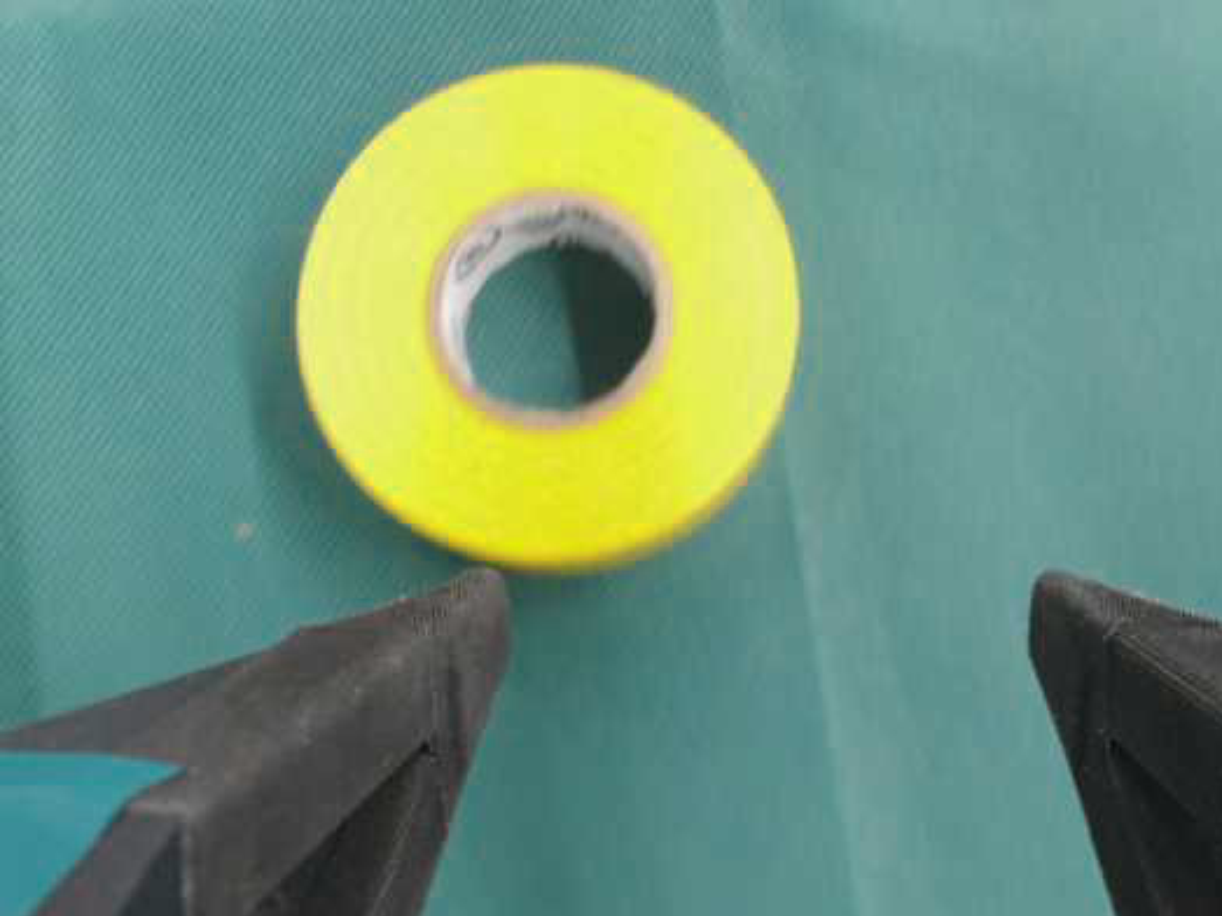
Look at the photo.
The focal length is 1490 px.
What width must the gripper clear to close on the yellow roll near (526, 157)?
Just about 7.4 cm.
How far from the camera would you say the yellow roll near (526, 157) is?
22.3 cm from the camera.
